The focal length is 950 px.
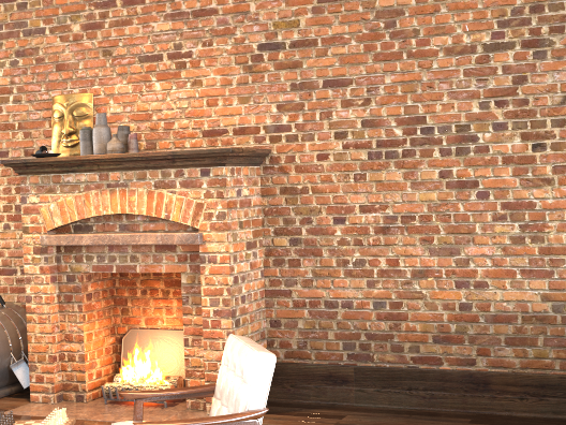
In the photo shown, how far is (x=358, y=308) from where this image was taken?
6.89 metres

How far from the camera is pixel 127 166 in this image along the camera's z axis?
22.9 ft

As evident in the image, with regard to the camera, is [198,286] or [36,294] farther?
[36,294]

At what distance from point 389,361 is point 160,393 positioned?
2301mm

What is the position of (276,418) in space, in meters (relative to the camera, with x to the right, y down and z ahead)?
(-0.05, 1.44, 6.67)

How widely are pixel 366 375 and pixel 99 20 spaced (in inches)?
139

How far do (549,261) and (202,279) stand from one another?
95.0 inches

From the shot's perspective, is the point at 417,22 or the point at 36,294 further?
the point at 36,294

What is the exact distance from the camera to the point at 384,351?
6818 mm

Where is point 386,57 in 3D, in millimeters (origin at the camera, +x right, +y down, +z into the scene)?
(733, -1097, 6716)

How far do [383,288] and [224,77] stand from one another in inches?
78.9

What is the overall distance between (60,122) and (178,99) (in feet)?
3.56

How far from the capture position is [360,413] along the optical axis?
668cm

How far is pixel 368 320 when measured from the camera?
6.86 meters

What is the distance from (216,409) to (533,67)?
3140mm

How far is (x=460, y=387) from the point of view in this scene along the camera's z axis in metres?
6.58

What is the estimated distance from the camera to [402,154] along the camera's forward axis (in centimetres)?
670

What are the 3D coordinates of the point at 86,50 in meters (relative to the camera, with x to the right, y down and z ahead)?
(-1.59, -1.31, 7.78)

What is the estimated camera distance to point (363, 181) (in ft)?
22.4

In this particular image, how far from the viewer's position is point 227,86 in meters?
7.25

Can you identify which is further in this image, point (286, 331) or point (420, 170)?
point (286, 331)
